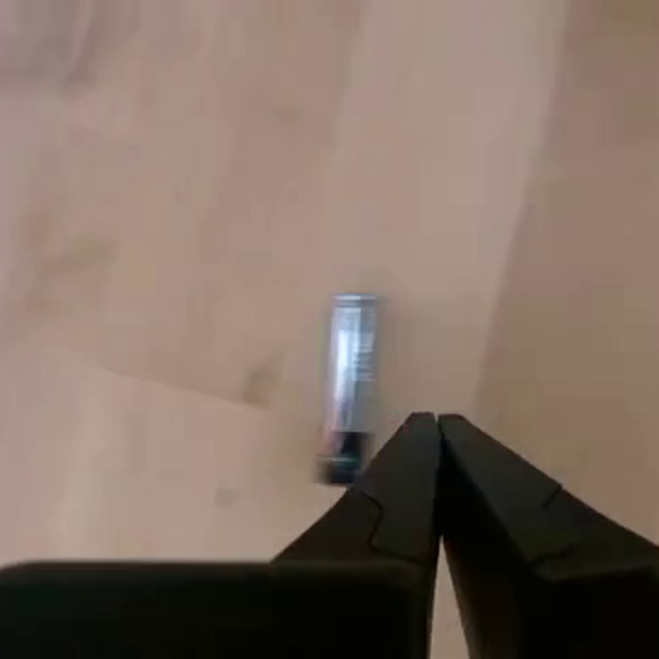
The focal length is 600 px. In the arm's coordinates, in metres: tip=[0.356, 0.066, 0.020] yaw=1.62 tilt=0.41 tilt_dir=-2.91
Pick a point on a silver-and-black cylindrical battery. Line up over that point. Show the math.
Silver-and-black cylindrical battery: at (350, 401)
Spot straight below the gripper: (448, 426)
Gap right in the picture ≈ -0.022 m
Gap up in the picture ≈ 0.006 m
Picture right, in the arm's axes = (cos(yaw), sin(yaw)) = (cos(1.62), sin(1.62)) = (-0.049, 0.999)
Picture up, in the arm's axes = (-sin(yaw), cos(yaw)) = (-0.999, -0.049)
Move = gap right · picture right + gap up · picture up = -0.022 · (-0.049, 0.999) + 0.006 · (-0.999, -0.049) = (-0.005, -0.022) m
Target = tip + move = (0.356, 0.066) + (-0.005, -0.022) = (0.351, 0.044) m
Length of the move = √((-0.005)² + (-0.022)²) = 0.023 m
Lined up before the move (within 0.02 m)? 0.023 ≥ 0.02, so no
